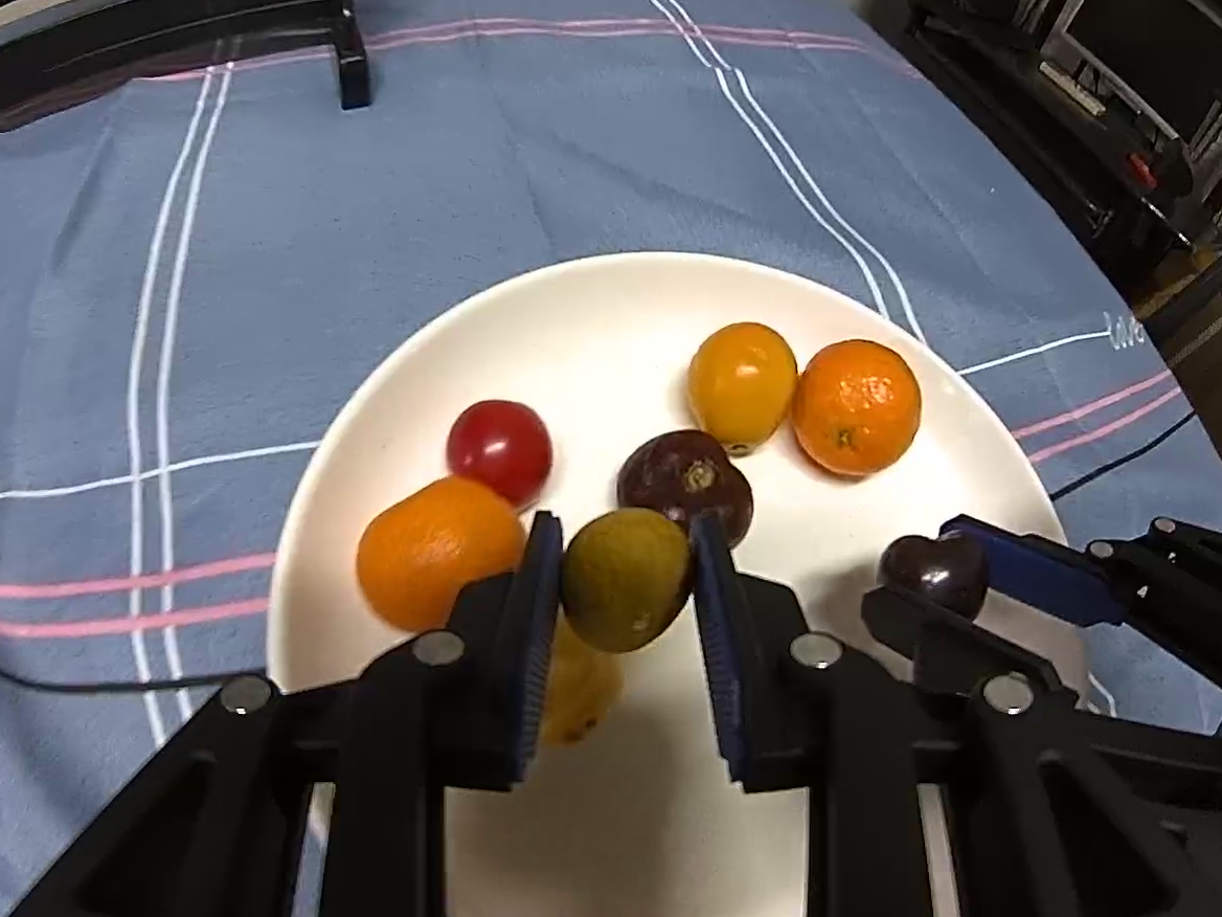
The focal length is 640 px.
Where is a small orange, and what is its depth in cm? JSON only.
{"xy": [859, 392], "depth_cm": 19.6}
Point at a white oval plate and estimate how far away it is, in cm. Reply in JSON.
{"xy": [626, 901], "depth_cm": 12.7}
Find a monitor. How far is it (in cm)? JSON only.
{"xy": [1121, 8], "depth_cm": 88.9}
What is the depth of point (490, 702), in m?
0.069
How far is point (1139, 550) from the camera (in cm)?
12.4
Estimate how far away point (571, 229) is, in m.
0.270
